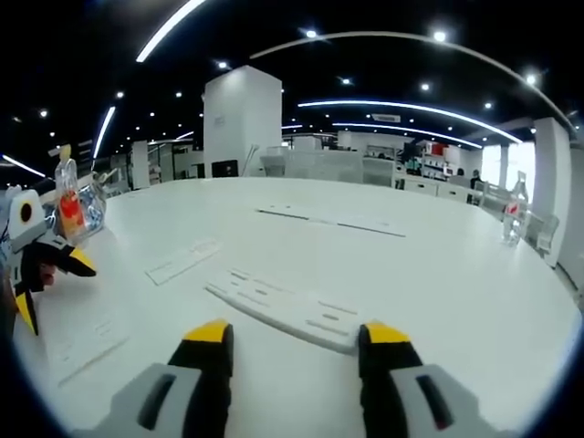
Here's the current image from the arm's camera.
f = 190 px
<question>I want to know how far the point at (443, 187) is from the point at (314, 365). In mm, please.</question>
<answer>2256 millimetres</answer>
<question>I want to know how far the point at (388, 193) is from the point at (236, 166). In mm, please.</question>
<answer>2364 millimetres</answer>
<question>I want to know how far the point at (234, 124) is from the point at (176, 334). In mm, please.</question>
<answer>3019 millimetres</answer>
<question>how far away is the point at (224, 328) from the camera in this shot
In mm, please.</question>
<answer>91 millimetres</answer>
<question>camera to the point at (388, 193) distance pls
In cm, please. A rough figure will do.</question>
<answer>65 centimetres</answer>
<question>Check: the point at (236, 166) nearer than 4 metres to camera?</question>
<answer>Yep</answer>
